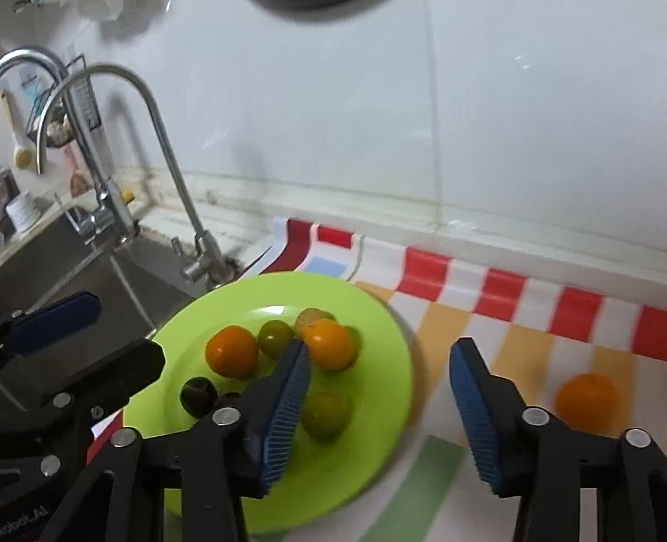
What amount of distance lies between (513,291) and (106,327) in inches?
17.71

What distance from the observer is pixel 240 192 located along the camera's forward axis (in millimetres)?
428

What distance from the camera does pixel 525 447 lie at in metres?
0.067

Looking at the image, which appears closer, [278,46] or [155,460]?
[155,460]

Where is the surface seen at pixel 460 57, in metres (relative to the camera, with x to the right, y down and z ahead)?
(0.082, -0.144, 0.204)

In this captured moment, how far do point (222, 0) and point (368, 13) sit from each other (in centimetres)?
16.5

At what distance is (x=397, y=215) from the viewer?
318 mm

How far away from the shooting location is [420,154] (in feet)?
0.895

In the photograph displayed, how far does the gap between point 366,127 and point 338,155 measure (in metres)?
0.044

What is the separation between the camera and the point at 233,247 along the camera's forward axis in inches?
16.65

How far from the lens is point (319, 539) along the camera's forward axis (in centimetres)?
16.6

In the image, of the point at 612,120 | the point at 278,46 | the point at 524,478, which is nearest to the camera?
the point at 524,478

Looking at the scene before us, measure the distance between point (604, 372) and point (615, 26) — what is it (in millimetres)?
232

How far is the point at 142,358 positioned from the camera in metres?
0.117

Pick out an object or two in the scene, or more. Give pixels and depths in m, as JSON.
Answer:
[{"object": "green plate", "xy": [375, 446], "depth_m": 0.191}]

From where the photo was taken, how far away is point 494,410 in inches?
3.09

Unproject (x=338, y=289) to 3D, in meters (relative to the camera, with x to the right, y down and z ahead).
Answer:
(0.004, 0.015, 0.297)

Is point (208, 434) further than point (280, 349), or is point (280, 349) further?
point (280, 349)
